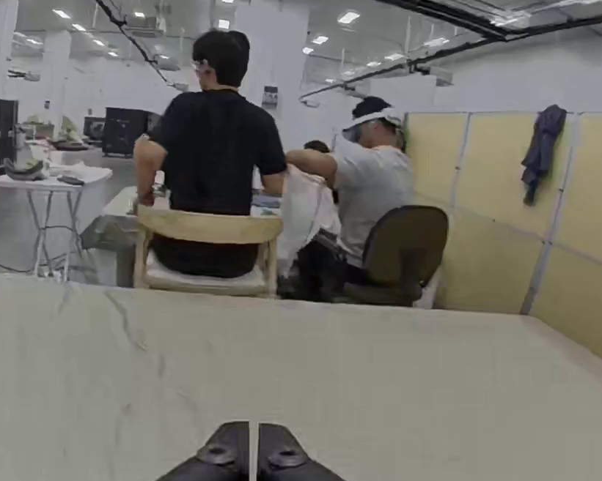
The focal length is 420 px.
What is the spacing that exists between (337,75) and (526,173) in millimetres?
6119

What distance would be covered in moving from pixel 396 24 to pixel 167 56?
14.639 ft

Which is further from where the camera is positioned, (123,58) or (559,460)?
(123,58)

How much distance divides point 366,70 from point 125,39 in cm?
466.5

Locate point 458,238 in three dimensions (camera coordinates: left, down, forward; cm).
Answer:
(-103.8, -1.5, 263.1)

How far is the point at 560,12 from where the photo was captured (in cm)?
587.2

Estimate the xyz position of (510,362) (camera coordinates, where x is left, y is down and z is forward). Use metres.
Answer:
(-0.611, 0.349, 1.083)

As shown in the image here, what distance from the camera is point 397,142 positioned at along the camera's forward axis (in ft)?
6.58

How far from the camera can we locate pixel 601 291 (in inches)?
59.75

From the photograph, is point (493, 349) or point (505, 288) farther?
point (505, 288)

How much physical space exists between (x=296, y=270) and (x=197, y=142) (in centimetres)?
109.9

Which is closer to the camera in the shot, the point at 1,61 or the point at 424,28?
the point at 1,61

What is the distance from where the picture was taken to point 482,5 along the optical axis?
6.68 m

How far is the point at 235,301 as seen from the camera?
4.056ft

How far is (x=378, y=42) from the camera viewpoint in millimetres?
7505

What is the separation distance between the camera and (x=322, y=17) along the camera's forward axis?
7.09 metres

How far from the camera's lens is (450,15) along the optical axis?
6.21 m

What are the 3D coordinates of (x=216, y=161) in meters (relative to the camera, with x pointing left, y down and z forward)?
(0.291, -0.277, 1.411)

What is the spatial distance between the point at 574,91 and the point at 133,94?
26.065ft

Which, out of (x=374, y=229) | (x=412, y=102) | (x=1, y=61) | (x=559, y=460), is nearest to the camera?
(x=559, y=460)

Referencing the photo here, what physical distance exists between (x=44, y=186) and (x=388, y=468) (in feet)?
5.22

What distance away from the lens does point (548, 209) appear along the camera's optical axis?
1.90 metres

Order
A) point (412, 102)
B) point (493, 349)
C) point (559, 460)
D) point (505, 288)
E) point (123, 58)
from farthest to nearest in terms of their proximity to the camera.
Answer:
point (123, 58), point (412, 102), point (505, 288), point (493, 349), point (559, 460)
